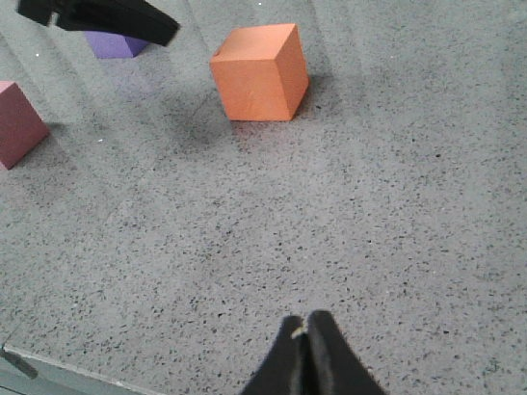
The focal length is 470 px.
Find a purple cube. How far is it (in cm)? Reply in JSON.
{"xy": [108, 45], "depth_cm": 58.4}
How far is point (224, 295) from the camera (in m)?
0.298
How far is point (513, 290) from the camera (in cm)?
26.0
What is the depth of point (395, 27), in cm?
49.8
